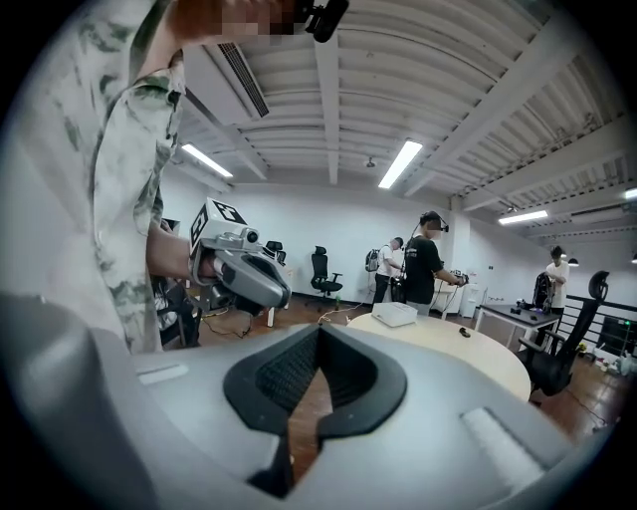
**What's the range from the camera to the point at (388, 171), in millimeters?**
approximately 1700 mm

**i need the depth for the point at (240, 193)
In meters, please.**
approximately 3.278 m

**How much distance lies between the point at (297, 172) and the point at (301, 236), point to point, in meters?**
approximately 1.402 m

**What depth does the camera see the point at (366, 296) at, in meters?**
approximately 2.978 m

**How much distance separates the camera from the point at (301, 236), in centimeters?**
approximately 311.6 cm

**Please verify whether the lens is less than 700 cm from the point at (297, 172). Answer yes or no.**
yes

